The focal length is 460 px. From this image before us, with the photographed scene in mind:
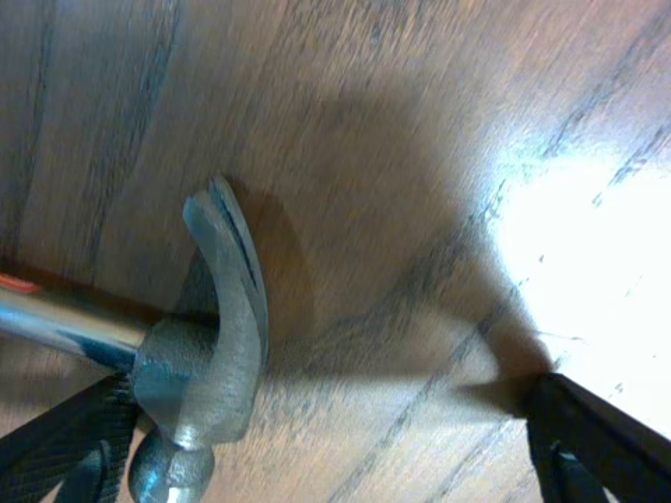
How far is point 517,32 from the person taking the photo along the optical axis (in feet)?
0.23

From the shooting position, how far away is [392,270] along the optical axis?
3.34 inches

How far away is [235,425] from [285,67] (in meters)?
0.06

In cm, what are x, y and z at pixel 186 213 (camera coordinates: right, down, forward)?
(-2.6, -0.7, 7.6)

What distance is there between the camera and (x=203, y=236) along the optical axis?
0.07 meters

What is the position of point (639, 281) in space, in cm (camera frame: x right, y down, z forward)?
(5.7, 0.6, 8.8)

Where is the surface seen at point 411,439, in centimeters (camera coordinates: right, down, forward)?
(1.7, 4.2, 10.2)

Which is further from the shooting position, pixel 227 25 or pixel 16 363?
pixel 16 363

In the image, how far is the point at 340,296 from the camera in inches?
3.41

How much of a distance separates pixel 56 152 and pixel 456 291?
0.247 ft

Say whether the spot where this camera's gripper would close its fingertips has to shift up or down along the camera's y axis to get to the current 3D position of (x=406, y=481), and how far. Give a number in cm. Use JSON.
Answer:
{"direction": "down", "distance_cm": 1.9}

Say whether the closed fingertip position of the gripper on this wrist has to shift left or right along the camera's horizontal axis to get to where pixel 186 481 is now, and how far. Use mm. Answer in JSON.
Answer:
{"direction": "left", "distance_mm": 23}

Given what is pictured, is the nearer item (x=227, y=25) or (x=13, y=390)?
(x=227, y=25)

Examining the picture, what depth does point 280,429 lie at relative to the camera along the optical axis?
0.10m

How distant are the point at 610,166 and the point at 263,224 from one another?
0.06 meters

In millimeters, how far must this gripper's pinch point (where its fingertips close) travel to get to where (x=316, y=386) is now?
6

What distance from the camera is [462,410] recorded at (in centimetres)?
9.9

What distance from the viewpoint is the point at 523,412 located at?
3.93 inches

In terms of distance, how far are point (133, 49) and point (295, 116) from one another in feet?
0.09

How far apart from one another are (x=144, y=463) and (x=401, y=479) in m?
0.06

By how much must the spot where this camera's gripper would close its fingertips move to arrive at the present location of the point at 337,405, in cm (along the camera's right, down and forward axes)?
(0.6, -0.1, 0.2)

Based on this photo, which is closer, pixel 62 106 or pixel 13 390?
pixel 62 106

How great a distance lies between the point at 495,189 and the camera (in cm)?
8.0

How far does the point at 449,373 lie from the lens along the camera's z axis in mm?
95
